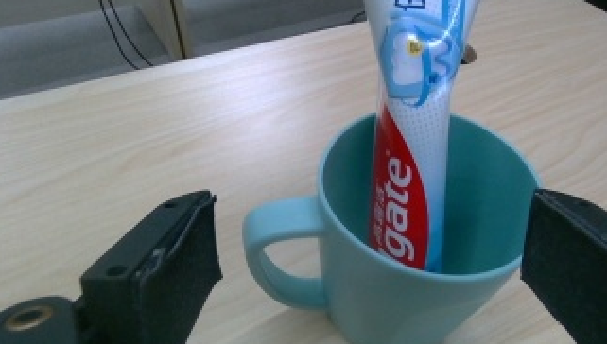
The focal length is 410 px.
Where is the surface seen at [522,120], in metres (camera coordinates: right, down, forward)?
(0.188, -0.044, 0.339)

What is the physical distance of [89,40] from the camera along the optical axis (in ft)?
5.263

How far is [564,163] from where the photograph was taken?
30.4cm

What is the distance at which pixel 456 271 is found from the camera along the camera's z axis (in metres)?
0.204

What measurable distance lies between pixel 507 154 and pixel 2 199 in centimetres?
29.4

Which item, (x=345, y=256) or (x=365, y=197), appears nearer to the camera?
(x=345, y=256)

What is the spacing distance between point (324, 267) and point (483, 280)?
6.8cm

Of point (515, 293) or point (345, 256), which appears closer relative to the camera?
point (345, 256)

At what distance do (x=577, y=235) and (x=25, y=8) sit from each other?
4.798ft

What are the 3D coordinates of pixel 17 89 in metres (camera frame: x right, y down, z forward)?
(-0.936, -0.269, 1.420)

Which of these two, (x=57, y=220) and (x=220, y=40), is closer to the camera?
(x=57, y=220)

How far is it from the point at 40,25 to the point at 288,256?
1850 mm

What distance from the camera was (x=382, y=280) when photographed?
136 mm

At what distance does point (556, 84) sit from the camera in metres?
0.377

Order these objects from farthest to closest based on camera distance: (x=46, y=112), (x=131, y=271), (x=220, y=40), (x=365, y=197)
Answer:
(x=220, y=40), (x=46, y=112), (x=365, y=197), (x=131, y=271)

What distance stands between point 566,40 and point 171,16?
1317mm

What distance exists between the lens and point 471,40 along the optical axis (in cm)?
42.6

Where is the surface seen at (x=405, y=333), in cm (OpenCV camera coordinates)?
(4.4, 6.9, 16.9)

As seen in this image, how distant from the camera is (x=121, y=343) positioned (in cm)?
6.7

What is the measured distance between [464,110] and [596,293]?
0.975 ft

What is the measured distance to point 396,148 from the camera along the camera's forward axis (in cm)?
14.6

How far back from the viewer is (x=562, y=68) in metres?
0.395

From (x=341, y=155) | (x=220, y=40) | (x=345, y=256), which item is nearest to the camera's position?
(x=345, y=256)
